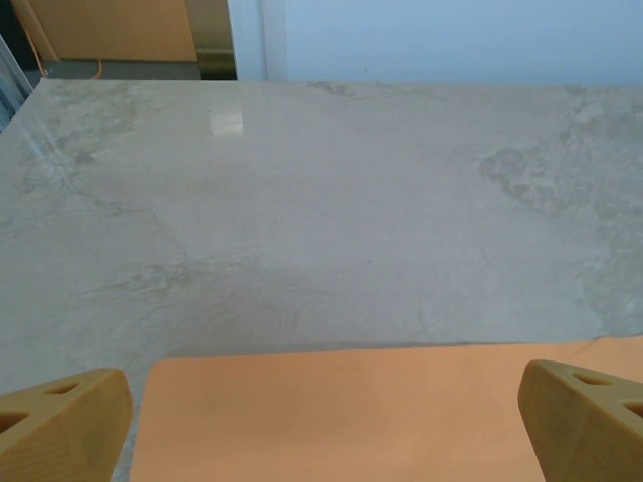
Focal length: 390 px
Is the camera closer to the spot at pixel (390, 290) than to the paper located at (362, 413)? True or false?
false

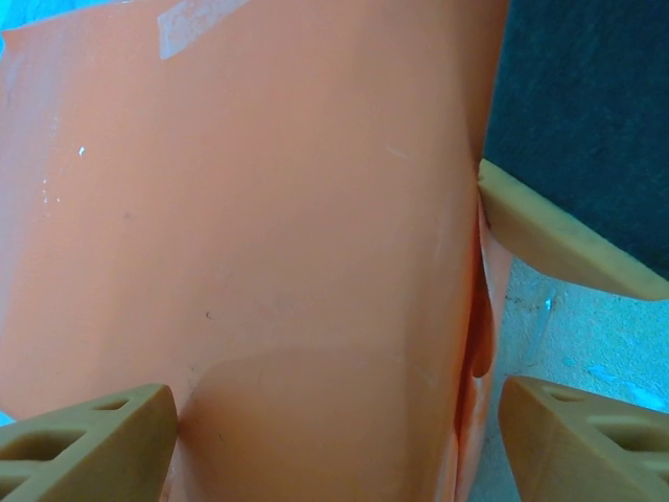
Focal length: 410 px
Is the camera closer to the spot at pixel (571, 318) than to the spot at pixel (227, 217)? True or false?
false

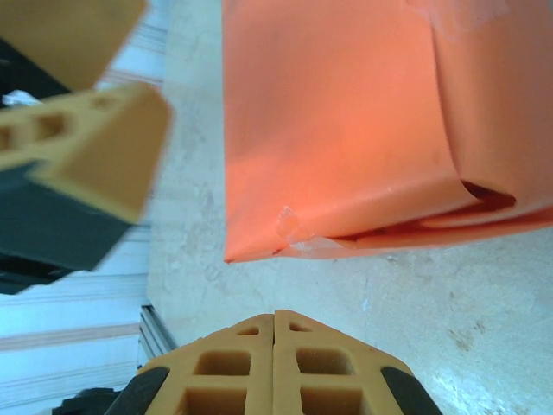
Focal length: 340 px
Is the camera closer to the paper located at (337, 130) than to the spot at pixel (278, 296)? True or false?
true

